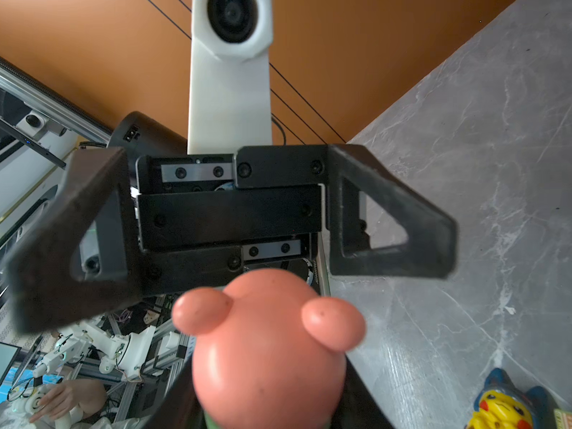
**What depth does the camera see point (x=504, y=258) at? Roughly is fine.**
I'd say 27 centimetres.

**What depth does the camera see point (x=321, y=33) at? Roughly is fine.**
I'd say 46 centimetres.

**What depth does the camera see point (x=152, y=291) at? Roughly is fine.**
I'd say 11 centimetres.

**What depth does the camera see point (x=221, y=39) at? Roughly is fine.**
I'd say 11 centimetres.

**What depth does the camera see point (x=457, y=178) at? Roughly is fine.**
I'd say 34 centimetres.

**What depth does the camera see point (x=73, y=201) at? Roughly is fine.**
I'd say 6 centimetres.

